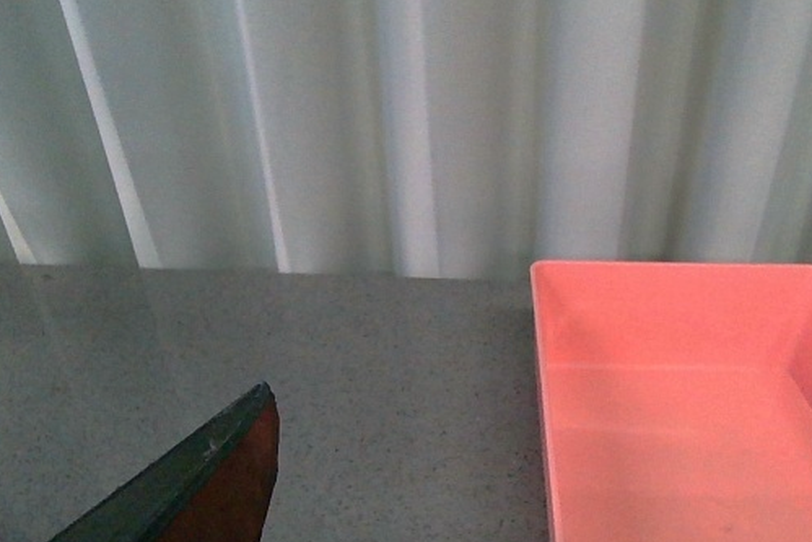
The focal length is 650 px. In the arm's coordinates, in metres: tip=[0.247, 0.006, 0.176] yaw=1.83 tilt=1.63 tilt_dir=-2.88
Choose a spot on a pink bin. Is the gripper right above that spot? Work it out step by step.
Pink bin: pixel (694, 446)
Going straight down, the gripper lands: below the picture
Gap right in the picture ≈ 0.144 m
Gap up in the picture ≈ 0.294 m
Picture right, in the arm's axes = (cos(yaw), sin(yaw)) = (cos(1.83), sin(1.83)) = (-0.256, 0.967)
Picture up, in the arm's axes = (-sin(yaw), cos(yaw)) = (-0.967, -0.256)
Move = gap right * picture right + gap up * picture up = 0.144 * (-0.256, 0.967) + 0.294 * (-0.967, -0.256) = (-0.321, 0.064) m
Target = tip + move = (0.247, 0.006) + (-0.321, 0.064) = (-0.074, 0.070) m
Distance to move = sqrt((-0.321)^2 + 0.064^2) = 0.327 m
Lined up (within 0.02 m)? 0.327 >= 0.02, so no
